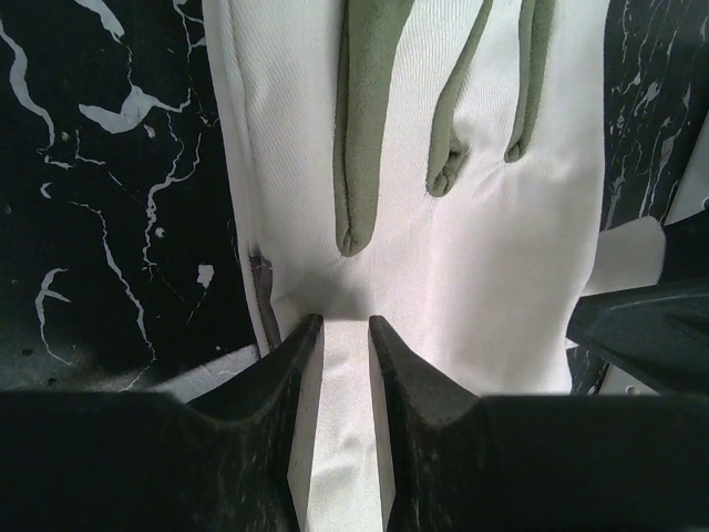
Between the spot at (465, 153) and the spot at (106, 345), the greater distance from the camera belongs to the spot at (465, 153).
In camera coordinates, the spot at (274, 206) has a depth of 12.4 cm.
Seen from the camera, the spot at (99, 141) lies at a depth of 10.2 cm.
Looking through the camera, the spot at (265, 335) is about 14.4 cm away.
The 3D distance between the spot at (99, 141) and the spot at (89, 220) comes to 1.9 cm.
